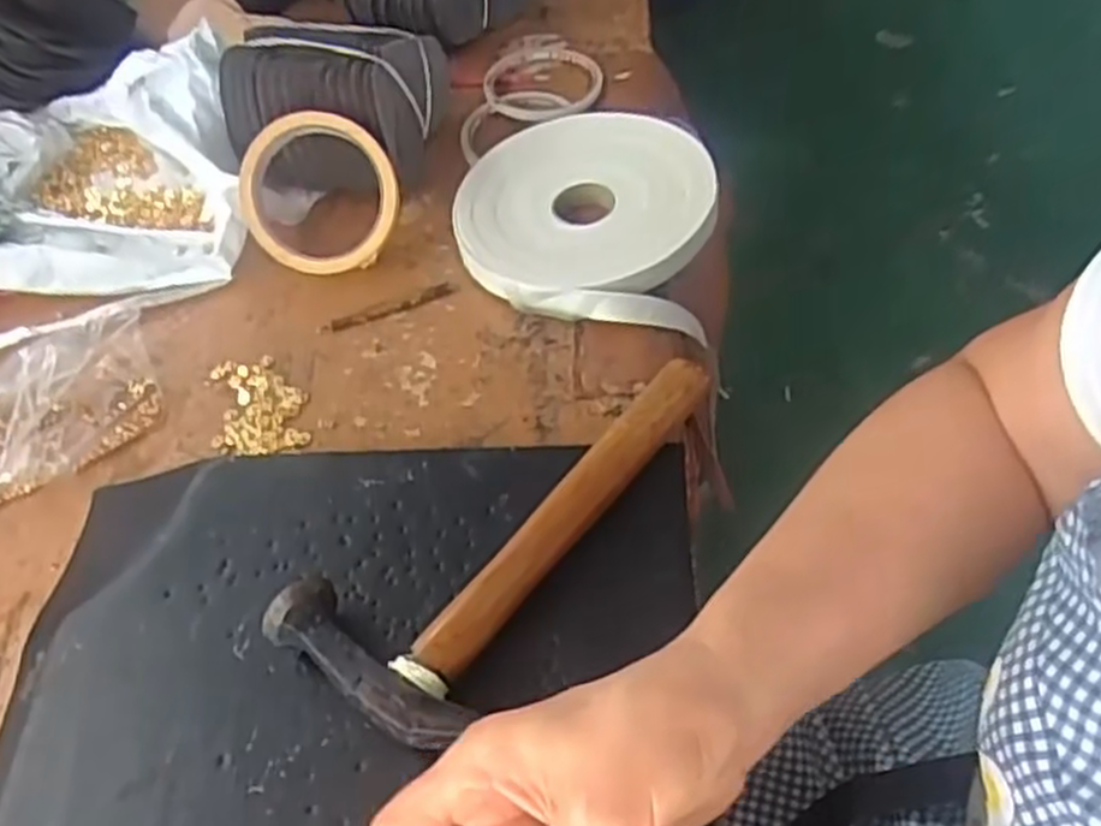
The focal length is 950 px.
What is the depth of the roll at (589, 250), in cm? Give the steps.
Edge pixels: (452, 222), (717, 222)
True span across the view ~ 16.5 cm
Span in the image = 717 - 452 = 265 px
Distance = focal length * true span / span in the image = 950 * 16.5 / 265 = 59.2 cm
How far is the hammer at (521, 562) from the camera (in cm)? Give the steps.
Edge pixels: (693, 360), (387, 735)
True span across the view ~ 23.1 cm
Span in the image = sqrt((693 - 387)**2 + (735 - 360)**2) = 484 px
Distance = focal length * true span / span in the image = 950 * 23.1 / 484 = 45.3 cm
